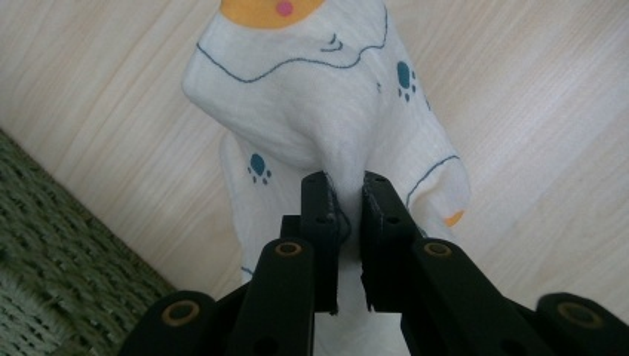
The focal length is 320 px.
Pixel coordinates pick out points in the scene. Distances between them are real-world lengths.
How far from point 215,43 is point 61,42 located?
7.88 inches

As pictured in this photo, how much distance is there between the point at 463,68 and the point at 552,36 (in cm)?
5.2

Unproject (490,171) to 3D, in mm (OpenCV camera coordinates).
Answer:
(108, -4, 198)

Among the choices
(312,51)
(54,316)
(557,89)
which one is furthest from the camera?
(557,89)

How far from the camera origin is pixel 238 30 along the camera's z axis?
3.44 inches

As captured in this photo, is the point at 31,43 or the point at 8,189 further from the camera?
the point at 31,43

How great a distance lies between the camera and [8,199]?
190 millimetres

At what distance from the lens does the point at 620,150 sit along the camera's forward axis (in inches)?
7.45

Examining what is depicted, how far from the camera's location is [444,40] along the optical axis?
0.631 ft

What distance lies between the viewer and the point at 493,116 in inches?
7.64

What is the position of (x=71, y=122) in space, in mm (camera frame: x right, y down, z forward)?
(-169, -39, 223)

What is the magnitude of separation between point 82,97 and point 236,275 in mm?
162

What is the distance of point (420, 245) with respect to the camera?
7.3cm

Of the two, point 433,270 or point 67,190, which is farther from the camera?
point 67,190

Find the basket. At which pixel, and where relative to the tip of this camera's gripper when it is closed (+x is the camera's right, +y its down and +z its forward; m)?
(45, 245), offset (-0.164, 0.031, 0.069)

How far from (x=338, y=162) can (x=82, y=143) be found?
217mm

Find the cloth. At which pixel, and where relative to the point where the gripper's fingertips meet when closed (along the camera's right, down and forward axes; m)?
(312,111), offset (-0.010, -0.025, -0.028)

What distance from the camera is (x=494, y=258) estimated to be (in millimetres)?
204

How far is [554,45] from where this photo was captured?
0.186 m
